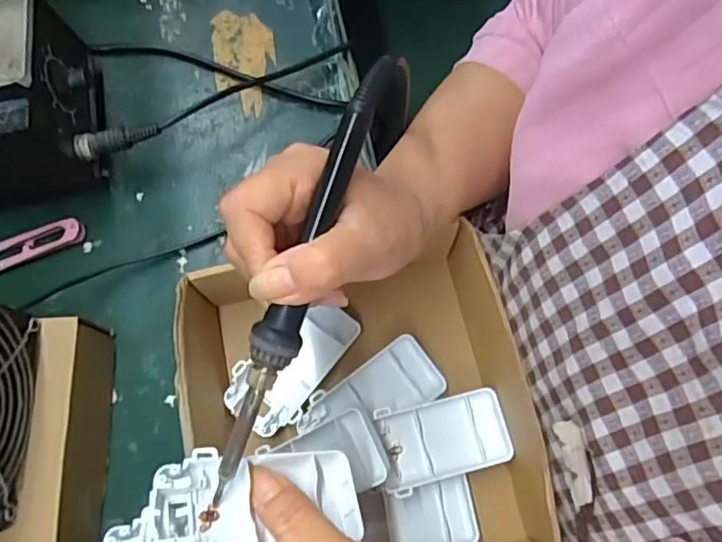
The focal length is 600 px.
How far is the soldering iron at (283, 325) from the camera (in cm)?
26.3
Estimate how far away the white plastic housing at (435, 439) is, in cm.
36.8
